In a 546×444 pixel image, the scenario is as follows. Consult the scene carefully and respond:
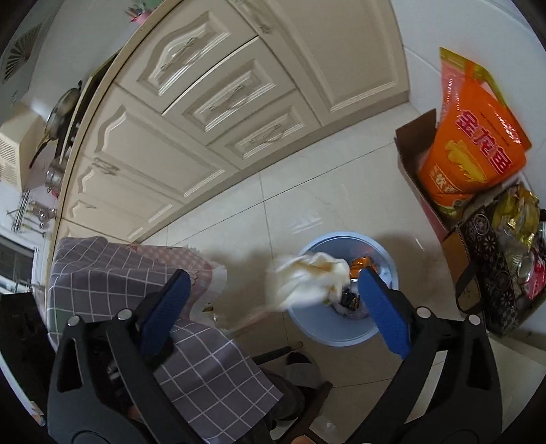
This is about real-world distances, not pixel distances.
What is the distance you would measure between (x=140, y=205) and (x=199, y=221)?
0.37 meters

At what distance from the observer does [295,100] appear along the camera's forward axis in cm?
65.3

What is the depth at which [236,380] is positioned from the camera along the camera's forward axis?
22.4cm

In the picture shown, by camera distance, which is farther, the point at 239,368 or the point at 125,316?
the point at 239,368

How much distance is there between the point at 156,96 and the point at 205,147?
0.30 m

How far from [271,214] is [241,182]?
266 millimetres

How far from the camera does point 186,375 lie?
7.29 inches

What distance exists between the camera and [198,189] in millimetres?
1015

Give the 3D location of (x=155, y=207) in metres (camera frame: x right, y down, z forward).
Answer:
(-0.690, -0.021, 1.080)

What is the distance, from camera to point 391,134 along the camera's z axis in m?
0.71

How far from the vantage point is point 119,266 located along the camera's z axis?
348 mm

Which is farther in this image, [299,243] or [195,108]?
[299,243]

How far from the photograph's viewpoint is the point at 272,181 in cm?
93.9

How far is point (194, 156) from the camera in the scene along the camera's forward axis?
0.81 metres

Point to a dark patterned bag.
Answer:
[491,273]

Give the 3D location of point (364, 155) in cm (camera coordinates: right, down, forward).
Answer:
(35.0, -21.4, 74.6)

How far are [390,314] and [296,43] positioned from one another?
64.9 centimetres

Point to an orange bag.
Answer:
(474, 150)

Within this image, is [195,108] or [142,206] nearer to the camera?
[195,108]
